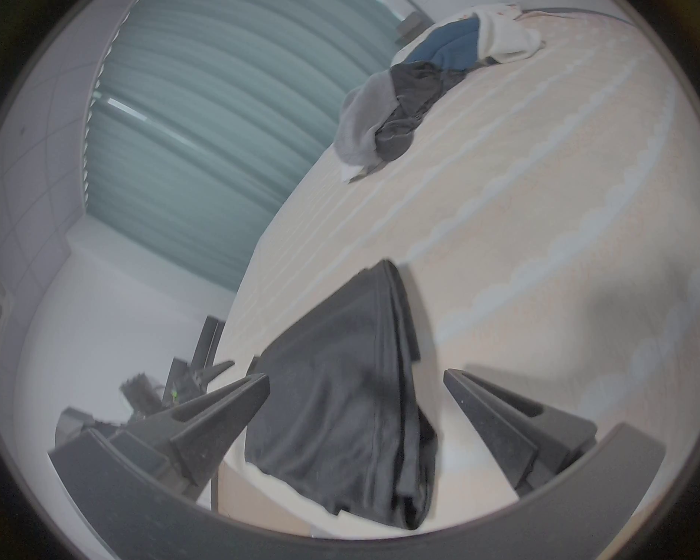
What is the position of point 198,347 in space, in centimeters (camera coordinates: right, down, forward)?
(-175.4, 78.4, 180.6)

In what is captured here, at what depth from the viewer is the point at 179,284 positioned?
6.283 ft

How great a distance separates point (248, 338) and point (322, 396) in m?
0.421

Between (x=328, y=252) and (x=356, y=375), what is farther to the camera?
(x=328, y=252)

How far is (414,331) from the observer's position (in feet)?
0.430

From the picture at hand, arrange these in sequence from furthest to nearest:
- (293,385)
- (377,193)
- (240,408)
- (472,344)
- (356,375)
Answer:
(377,193), (293,385), (356,375), (472,344), (240,408)

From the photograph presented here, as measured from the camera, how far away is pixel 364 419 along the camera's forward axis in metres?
0.109

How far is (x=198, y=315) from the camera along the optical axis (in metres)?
2.020

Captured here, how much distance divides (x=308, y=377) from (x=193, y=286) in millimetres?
2721

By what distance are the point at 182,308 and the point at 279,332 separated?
2.553 m

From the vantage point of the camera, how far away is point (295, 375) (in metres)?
0.186

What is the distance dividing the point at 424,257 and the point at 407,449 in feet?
0.451

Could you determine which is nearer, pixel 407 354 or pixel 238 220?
pixel 407 354

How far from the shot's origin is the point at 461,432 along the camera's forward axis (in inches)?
3.09

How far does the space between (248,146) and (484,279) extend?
5.699ft

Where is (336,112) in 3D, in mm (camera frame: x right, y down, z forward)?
(-99, -1180, 1092)

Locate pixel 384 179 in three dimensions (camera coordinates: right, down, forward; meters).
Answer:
(0.052, -0.151, 0.269)

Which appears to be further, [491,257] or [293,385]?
[293,385]

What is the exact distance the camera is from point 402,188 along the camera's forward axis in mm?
222

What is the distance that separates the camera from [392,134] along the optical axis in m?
0.256

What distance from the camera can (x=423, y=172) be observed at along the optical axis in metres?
0.203

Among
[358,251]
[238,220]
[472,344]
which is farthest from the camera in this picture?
[238,220]

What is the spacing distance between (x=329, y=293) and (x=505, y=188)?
215 millimetres
